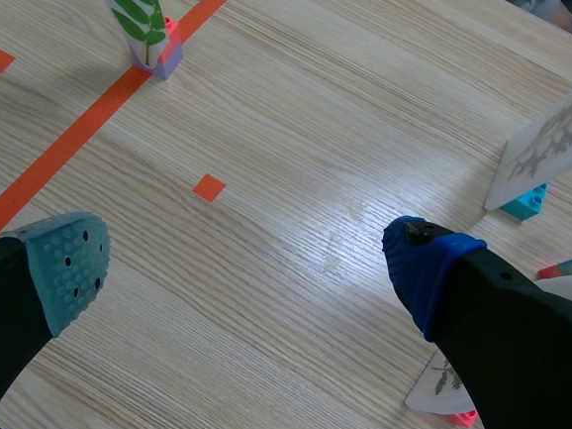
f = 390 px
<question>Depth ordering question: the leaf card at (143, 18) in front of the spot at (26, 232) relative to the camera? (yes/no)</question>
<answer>no</answer>
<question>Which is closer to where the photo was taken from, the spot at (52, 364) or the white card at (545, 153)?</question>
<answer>the spot at (52, 364)</answer>
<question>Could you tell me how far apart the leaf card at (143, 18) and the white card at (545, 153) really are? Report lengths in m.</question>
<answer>0.322 m</answer>
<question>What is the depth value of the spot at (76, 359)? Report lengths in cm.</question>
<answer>25.4 cm</answer>
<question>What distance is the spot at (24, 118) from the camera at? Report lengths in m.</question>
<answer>0.313 m</answer>
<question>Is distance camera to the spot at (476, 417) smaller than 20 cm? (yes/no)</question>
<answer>no</answer>
